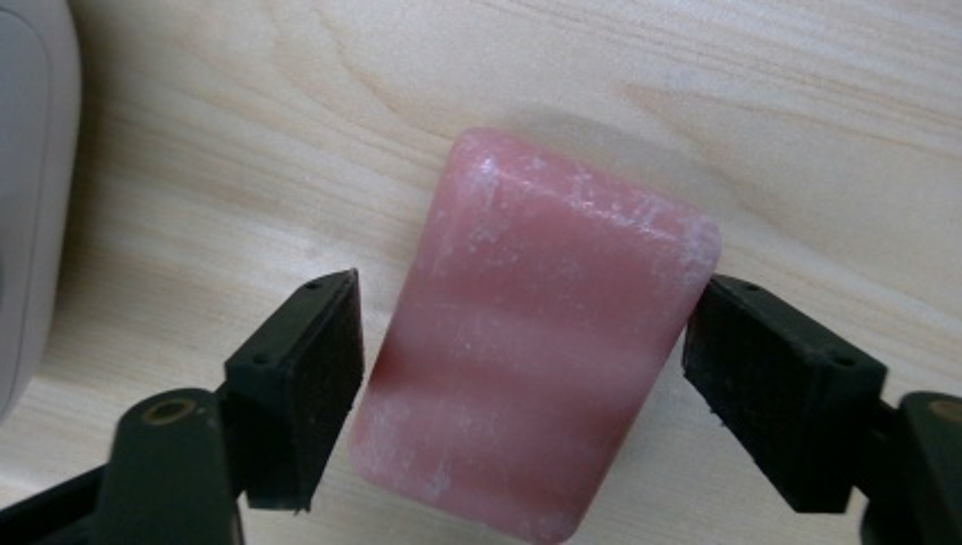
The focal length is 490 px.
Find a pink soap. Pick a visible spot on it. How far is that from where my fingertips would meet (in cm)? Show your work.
Where the fingertips would meet: pixel (518, 310), depth: about 11.2 cm
Pink soap: pixel (563, 269), depth: about 7.6 cm
Forward = object depth - fingertip depth = 7.6 - 11.2 = -3.6 cm
Right of the fingertips: about 0.4 cm
Down from the fingertips: about -0.9 cm
Straight-line distance = sqrt(forward^2 + right^2 + down^2) = sqrt((-3.6)^2 + 0.4^2 + (-0.9)^2) = 3.7 cm
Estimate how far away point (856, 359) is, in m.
0.065
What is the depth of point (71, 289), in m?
0.128
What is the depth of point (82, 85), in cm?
11.5
